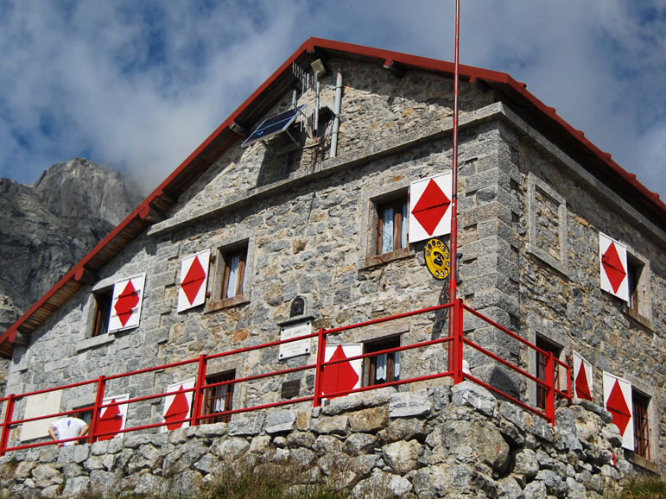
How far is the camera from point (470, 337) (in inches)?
475

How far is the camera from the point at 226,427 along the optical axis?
11.6 m

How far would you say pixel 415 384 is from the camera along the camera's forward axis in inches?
485

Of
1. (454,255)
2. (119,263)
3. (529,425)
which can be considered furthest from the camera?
(119,263)

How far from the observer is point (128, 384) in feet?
55.5

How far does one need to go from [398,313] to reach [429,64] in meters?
3.98

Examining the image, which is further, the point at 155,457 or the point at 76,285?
the point at 76,285

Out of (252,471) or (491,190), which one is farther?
(491,190)

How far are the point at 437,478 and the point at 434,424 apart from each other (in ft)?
2.04

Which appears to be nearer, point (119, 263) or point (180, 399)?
point (180, 399)

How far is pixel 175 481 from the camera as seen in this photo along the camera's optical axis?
447 inches

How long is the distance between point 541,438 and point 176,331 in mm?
7623

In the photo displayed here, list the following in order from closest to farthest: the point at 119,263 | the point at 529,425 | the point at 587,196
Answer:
the point at 529,425, the point at 587,196, the point at 119,263

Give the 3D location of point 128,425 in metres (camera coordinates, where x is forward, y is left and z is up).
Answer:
(16.24, 3.41, -2.93)

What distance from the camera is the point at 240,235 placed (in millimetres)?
16091

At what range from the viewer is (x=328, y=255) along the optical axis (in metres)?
14.5

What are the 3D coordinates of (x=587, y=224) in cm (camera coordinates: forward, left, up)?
(1469, -399, 38)

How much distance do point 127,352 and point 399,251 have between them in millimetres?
6329

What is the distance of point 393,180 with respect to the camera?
46.7 ft

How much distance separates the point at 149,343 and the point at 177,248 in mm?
1761

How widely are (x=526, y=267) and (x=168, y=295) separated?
6739mm

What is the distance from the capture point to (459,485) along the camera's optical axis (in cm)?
929

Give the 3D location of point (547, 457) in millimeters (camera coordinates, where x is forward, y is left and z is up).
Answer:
(10389, -2351, -2279)
